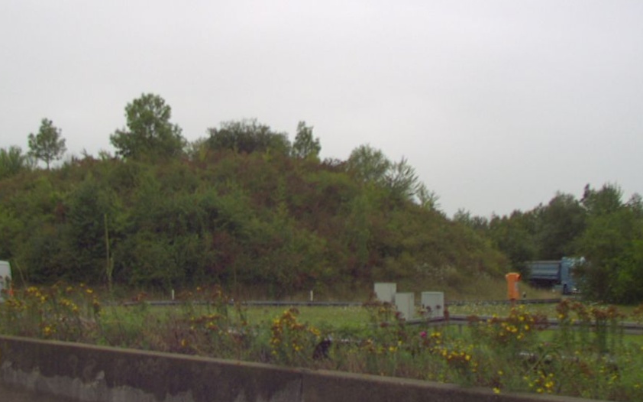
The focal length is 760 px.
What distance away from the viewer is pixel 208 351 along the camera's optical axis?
5.99m

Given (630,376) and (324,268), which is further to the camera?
(324,268)

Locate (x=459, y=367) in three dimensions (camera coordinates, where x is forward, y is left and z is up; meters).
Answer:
(4.92, -0.85, -1.03)

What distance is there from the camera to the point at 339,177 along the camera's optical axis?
2827 inches

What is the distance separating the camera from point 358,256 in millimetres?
62247

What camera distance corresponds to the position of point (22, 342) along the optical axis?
657 centimetres

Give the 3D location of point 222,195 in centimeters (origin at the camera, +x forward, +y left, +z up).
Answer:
(6651, 876, 50)

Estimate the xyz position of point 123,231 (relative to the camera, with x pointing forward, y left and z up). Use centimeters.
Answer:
(5714, 1523, -217)

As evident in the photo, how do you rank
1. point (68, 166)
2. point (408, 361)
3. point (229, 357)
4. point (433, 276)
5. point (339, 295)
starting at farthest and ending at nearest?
point (68, 166) > point (433, 276) > point (339, 295) > point (229, 357) > point (408, 361)

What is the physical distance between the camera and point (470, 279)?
68.7 m

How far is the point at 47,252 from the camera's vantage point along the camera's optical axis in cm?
5548

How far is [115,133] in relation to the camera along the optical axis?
76357mm

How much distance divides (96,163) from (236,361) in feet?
235

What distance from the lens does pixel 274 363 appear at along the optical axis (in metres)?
5.88

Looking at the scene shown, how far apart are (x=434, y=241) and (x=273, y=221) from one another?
14964mm

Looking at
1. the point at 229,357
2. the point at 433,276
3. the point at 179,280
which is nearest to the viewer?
the point at 229,357

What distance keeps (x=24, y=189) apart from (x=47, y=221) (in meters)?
10.8

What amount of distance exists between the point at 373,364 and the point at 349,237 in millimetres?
60434

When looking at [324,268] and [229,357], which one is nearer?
[229,357]

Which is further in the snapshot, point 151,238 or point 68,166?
point 68,166

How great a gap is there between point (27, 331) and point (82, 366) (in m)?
1.95

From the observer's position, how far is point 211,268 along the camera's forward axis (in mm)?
56619

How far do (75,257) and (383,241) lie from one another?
25.4 metres
